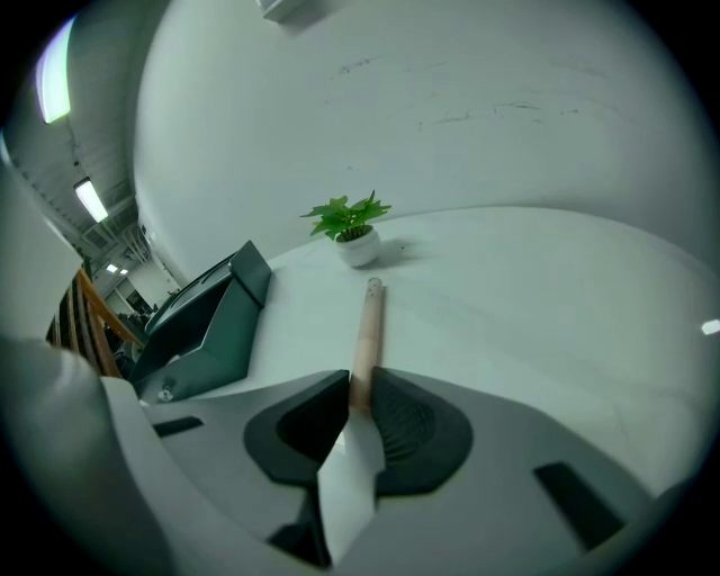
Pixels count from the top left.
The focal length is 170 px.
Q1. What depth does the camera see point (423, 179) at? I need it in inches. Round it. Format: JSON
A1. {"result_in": 11}

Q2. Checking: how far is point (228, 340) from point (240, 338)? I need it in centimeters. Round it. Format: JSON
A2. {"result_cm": 2}

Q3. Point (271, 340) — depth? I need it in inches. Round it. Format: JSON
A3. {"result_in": 7}

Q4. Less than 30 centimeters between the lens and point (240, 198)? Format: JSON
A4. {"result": false}

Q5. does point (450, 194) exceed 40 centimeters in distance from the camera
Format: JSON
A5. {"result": false}

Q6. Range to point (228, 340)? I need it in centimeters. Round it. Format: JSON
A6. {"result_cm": 14}

